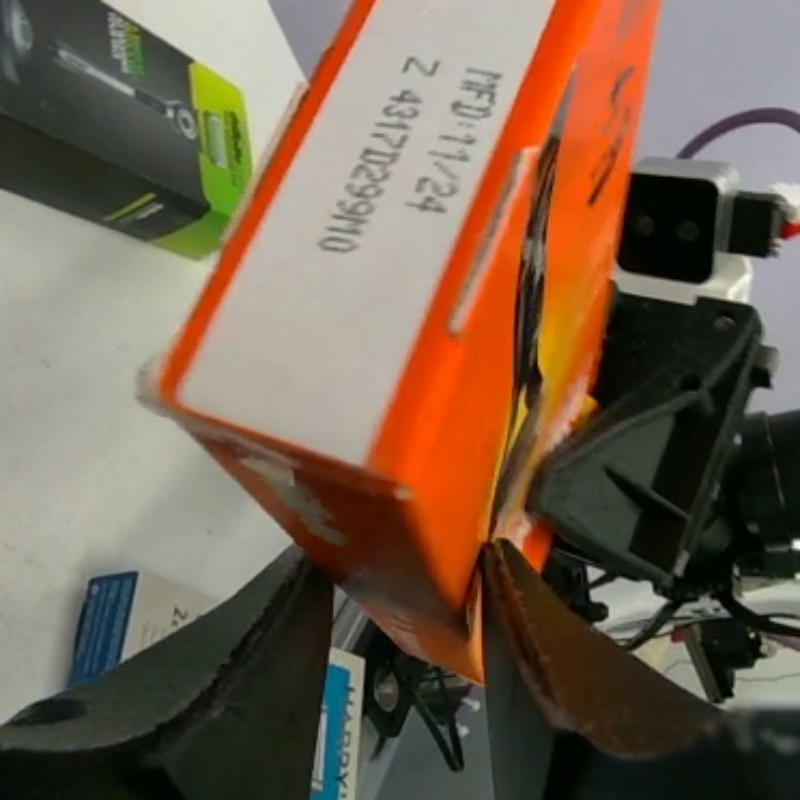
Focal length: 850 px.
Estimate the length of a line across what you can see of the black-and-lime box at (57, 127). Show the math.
True span ~ 11.0 cm
Edge pixels: (31, 199), (104, 4)
Span in pixels = sqrt((104 - 31)**2 + (199 - 4)**2) = 208 px
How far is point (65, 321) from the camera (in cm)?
43.6
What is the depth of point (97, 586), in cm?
40.1
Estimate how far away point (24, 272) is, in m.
0.42
